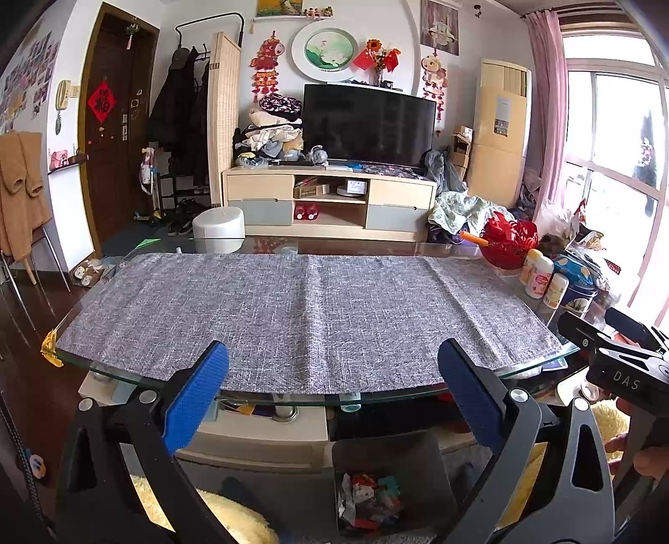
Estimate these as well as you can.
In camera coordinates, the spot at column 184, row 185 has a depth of 1.86m.
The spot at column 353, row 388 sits 0.31m from the camera.
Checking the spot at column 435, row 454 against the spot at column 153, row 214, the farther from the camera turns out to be the spot at column 153, row 214.
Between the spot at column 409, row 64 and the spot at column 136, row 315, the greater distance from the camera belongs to the spot at column 409, row 64.
